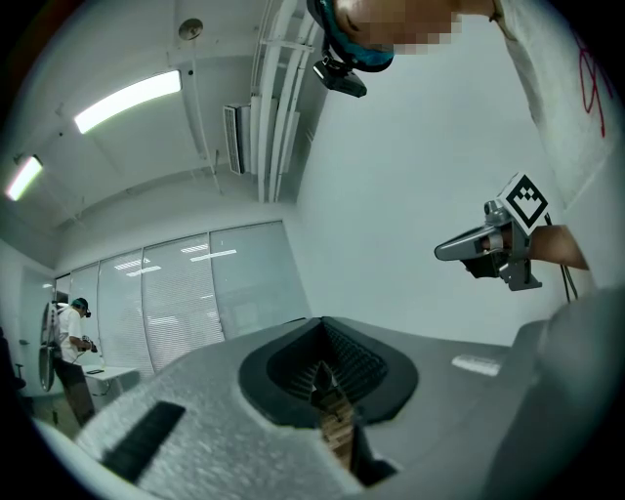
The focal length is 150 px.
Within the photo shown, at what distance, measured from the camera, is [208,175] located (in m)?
2.375

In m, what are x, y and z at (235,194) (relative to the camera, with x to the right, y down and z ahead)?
(-1.409, -0.978, 2.398)

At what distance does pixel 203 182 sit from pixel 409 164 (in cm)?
321.1

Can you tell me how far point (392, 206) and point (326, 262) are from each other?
1148 mm

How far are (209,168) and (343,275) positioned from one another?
9.922 feet

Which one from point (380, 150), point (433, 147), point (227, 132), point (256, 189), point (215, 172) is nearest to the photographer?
point (433, 147)

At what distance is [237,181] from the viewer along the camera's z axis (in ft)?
8.308

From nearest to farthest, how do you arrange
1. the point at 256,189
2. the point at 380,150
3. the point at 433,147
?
the point at 433,147 → the point at 380,150 → the point at 256,189

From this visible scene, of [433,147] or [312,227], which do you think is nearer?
[433,147]

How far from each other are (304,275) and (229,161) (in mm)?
2034

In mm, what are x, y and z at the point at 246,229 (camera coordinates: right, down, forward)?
(-1070, -301, 2216)

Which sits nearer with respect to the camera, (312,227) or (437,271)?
(437,271)

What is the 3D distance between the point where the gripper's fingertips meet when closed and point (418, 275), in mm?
918

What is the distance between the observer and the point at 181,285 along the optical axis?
160.0cm

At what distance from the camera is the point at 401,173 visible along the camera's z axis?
0.765m

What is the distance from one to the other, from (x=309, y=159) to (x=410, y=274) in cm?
190.9

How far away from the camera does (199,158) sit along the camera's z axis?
1.929 metres

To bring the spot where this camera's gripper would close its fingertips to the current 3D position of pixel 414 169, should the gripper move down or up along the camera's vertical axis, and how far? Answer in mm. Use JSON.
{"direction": "up", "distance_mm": 504}

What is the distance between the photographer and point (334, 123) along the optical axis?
1.230 metres

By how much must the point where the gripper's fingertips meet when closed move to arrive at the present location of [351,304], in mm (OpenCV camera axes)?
(388, 538, 1382)

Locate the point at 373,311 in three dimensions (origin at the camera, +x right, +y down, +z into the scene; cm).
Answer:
(52.1, 54.4, 118.0)

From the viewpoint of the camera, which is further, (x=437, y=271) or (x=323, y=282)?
(x=323, y=282)

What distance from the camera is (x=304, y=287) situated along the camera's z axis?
2.093 meters

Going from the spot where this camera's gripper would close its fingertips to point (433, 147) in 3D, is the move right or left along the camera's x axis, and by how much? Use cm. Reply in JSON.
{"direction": "right", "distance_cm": 60.3}

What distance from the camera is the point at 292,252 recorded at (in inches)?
89.84

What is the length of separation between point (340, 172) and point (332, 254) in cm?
90.3

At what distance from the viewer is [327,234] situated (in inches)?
68.87
